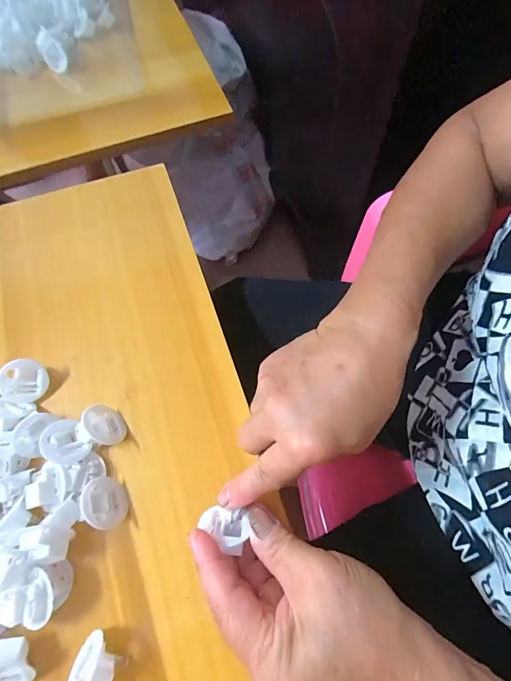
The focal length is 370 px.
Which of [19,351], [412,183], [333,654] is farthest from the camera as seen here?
[19,351]

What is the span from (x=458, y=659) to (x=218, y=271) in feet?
2.737

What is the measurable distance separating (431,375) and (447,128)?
19.7 cm

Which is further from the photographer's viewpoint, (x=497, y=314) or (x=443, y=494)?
(x=443, y=494)

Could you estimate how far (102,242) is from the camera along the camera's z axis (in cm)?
36.3

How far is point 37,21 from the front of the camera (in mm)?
471

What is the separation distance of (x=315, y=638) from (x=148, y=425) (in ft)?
0.560

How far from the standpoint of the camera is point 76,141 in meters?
0.417

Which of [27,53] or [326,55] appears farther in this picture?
[326,55]

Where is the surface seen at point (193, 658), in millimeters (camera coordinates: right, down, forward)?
(-37, 191, 223)

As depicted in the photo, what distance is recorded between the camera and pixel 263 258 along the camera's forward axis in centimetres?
93.3

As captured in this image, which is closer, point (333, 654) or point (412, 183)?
point (333, 654)

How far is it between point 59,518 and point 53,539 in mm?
12

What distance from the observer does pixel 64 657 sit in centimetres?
22.1

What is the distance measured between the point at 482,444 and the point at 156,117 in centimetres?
45.0

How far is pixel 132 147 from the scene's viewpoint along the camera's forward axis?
417 millimetres

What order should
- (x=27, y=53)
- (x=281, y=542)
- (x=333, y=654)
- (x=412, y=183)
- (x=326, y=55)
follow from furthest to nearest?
(x=326, y=55) > (x=27, y=53) > (x=412, y=183) > (x=281, y=542) > (x=333, y=654)

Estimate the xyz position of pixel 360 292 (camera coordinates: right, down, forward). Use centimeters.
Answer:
(6.6, -3.1, 23.5)

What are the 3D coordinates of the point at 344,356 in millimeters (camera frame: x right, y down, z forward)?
(50, 9, 209)

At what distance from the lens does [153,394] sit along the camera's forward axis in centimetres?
28.9

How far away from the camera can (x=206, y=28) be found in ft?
3.288

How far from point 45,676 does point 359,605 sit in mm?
190

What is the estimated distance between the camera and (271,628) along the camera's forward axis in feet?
0.578
